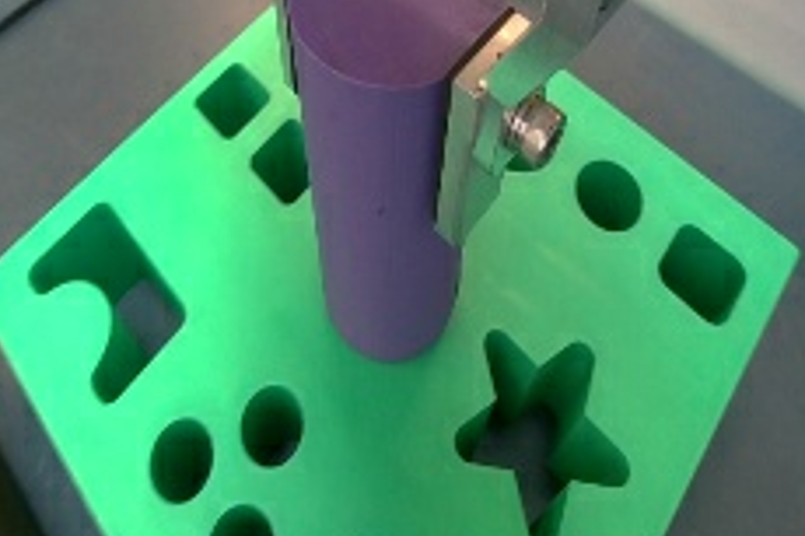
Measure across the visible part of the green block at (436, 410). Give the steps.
Physical span: about 24.5 cm
Endpoints: (47, 220), (667, 523)
Span in the image = sqrt((667 - 47)^2 + (523 - 220)^2) = 690 px
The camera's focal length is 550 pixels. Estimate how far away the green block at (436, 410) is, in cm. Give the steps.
Depth = focal length * physical span / span in the image = 550 * 24.5 / 690 = 19.5 cm
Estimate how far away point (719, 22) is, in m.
0.065
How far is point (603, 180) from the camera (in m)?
0.234
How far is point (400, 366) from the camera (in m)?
0.196
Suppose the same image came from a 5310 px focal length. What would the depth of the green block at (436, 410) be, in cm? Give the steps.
Depth = focal length * physical span / span in the image = 5310 * 24.5 / 690 = 188.5 cm
